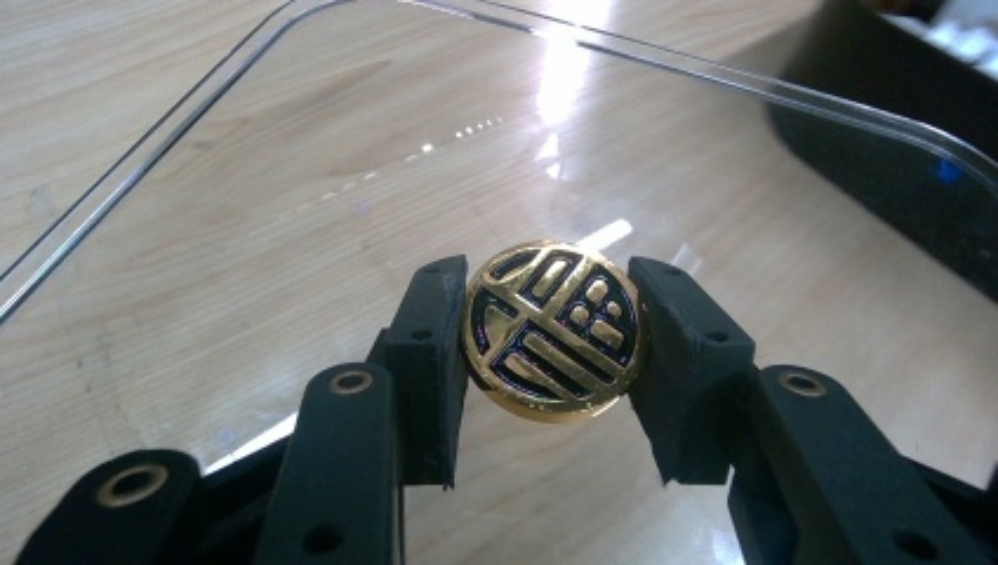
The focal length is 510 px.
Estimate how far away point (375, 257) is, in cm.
18.9
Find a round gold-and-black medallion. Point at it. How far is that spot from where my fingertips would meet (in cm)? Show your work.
Where the fingertips would meet: pixel (542, 316), depth: about 11.4 cm
Round gold-and-black medallion: pixel (554, 330), depth: about 9.2 cm
Ahead = object depth - fingertip depth = 9.2 - 11.4 = -2.2 cm
Right of the fingertips: about 0.0 cm
Down from the fingertips: about 0.1 cm
Total distance = sqrt(ahead^2 + right^2 + down^2) = sqrt((-2.2)^2 + 0.0^2 + 0.1^2) = 2.2 cm
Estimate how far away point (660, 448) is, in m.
0.08
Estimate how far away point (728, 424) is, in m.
0.07
